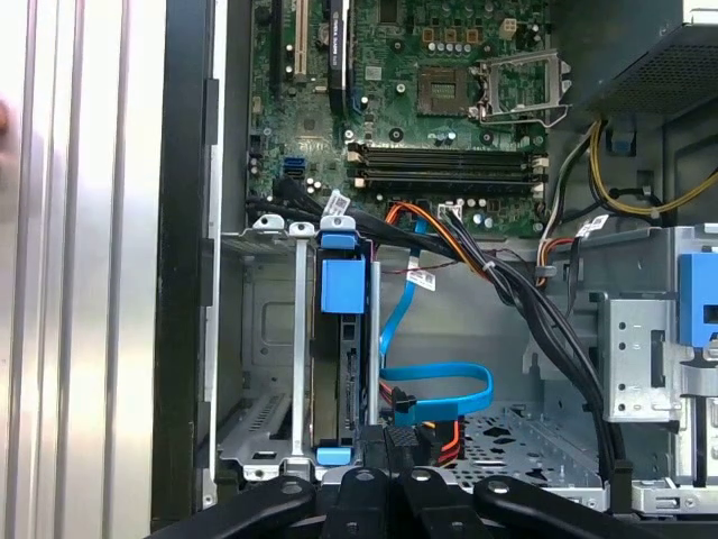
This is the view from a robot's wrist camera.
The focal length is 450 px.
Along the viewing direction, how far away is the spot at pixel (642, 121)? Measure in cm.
roughly 35.8cm
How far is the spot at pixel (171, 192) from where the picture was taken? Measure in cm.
roughly 20.2cm
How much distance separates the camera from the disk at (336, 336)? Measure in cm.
roughly 22.3cm
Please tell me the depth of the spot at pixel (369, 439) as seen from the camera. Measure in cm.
roughly 15.6cm
